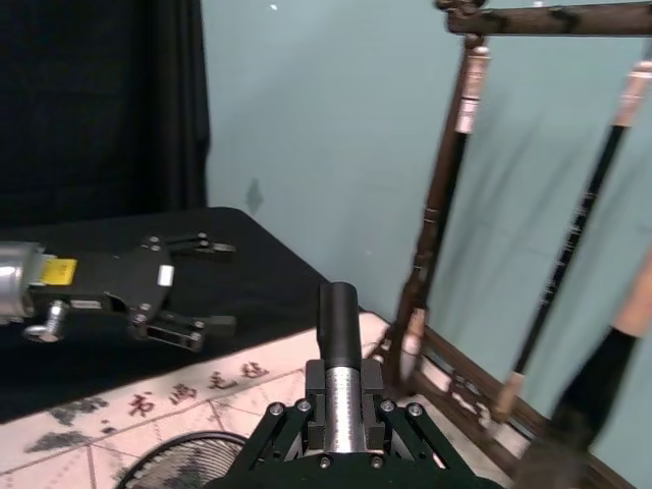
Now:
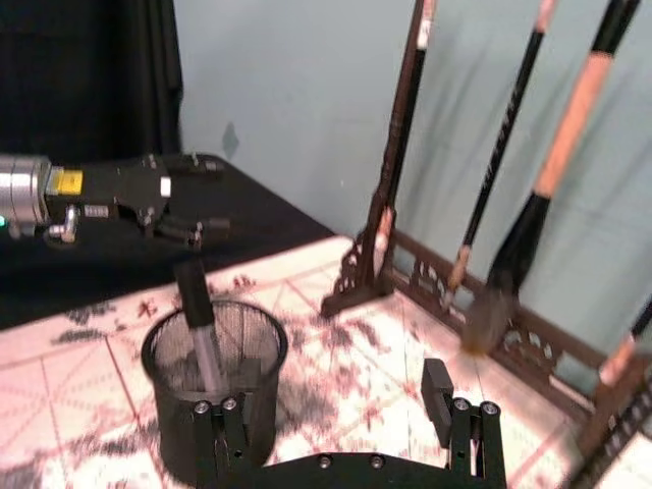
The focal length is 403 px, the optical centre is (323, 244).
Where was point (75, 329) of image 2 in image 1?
[58, 430]
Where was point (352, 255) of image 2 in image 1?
[378, 355]
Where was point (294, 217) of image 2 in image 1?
[316, 286]
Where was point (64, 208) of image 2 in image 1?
[48, 303]
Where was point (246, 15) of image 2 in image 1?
[273, 74]
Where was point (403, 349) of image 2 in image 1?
hidden
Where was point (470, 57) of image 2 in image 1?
[517, 131]
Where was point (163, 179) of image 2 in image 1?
[164, 268]
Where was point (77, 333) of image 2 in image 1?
[59, 436]
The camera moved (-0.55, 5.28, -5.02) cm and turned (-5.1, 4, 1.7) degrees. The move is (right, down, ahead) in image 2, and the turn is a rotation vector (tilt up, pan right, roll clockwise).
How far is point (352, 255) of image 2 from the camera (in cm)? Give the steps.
Same point in image 1: (378, 355)
Lens distortion: small
Corrected for the turn = (378, 355) rotated by (5.1, -4, -1.7) degrees = (351, 315)
Shift in y = 315 - 255 = 60 px
Pixels from centre = 315 - 244 = 71 px
Depth = (focal length * move down - pixels from centre * move ahead) / shift = (403 * 5.28 - 71 * (-5.02)) / 60 = (2127.84 - (-356.42)) / 60 = 2484.26 / 60 = 41.4 cm
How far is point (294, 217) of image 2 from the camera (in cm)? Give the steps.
Same point in image 1: (316, 286)
Lens distortion: small
Corrected for the turn = (316, 286) rotated by (5.1, -4, -1.7) degrees = (289, 251)
Shift in y = 251 - 217 = 34 px
Pixels from centre = 251 - 244 = 7 px
Depth = (focal length * move down - pixels from centre * move ahead) / shift = (403 * 5.28 - 7 * (-5.02)) / 34 = (2127.84 - (-35.14)) / 34 = 2162.98 / 34 = 63.6 cm
